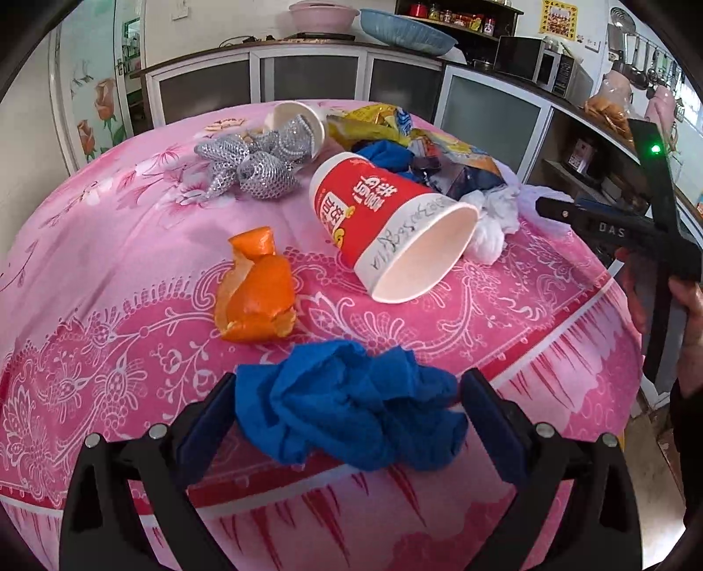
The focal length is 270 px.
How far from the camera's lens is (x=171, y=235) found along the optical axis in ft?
0.562

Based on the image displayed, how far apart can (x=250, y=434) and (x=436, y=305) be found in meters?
0.120

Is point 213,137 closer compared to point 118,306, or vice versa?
point 118,306

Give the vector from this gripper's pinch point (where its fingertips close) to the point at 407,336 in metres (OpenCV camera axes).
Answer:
(0.029, -0.016, 0.005)

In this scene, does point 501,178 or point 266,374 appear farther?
point 501,178

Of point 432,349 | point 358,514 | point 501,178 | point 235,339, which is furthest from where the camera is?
point 501,178

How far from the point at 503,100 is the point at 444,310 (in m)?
1.237

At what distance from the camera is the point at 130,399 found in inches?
3.73

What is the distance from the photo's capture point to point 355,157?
15.6cm

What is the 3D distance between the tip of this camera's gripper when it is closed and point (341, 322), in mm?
24

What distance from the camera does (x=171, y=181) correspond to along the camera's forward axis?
230 millimetres

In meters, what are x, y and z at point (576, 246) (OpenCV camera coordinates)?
(0.267, -0.062, 0.234)

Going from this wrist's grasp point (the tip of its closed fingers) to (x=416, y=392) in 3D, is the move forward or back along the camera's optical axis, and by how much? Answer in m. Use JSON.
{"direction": "back", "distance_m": 0.037}

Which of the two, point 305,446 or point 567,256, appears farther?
point 567,256

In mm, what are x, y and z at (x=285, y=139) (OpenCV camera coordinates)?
(-58, -140, 203)

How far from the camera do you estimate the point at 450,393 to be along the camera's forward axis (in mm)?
100

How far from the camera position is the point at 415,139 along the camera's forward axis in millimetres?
188

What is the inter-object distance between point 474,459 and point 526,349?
7.8 centimetres

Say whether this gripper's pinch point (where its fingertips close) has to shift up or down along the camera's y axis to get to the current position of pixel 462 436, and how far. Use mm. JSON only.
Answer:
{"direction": "down", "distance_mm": 22}

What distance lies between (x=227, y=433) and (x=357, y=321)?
3.28 inches

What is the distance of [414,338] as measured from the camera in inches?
5.32

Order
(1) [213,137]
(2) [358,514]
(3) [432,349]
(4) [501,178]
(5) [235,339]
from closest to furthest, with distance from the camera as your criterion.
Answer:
(2) [358,514] → (5) [235,339] → (3) [432,349] → (4) [501,178] → (1) [213,137]

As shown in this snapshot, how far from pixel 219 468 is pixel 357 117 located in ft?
0.928

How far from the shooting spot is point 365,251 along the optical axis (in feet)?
0.420

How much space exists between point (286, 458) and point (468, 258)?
0.557 ft

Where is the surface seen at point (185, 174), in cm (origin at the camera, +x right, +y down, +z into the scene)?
(-18.6, -14.0, 23.9)

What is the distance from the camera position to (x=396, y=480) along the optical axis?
0.088 metres
